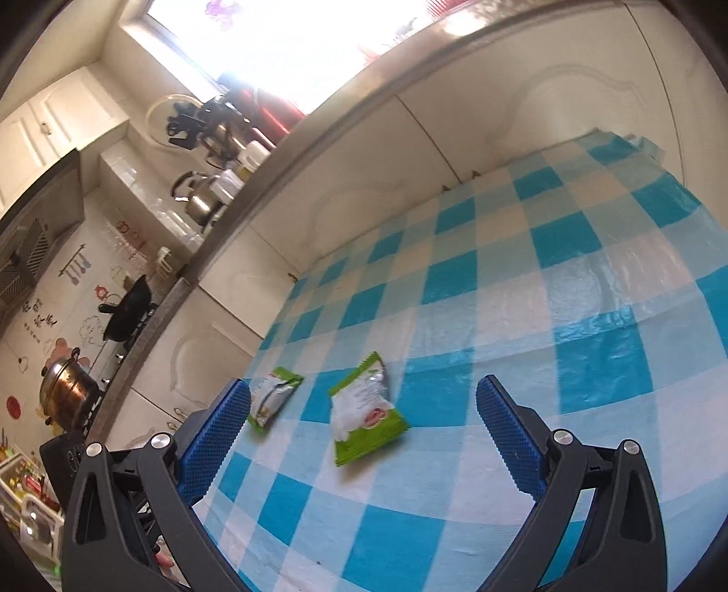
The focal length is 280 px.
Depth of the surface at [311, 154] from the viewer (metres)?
It's 0.397 metres away.

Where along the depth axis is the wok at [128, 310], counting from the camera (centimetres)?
Approximately 72.1 centimetres.

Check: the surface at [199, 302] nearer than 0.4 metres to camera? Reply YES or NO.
NO

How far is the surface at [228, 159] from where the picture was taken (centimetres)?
Estimated at 80.2 centimetres.

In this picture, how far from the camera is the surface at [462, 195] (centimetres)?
The surface at [462, 195] sits about 34.4 centimetres away.

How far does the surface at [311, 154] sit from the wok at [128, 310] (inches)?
Roughly 33.8 inches in a straight line.

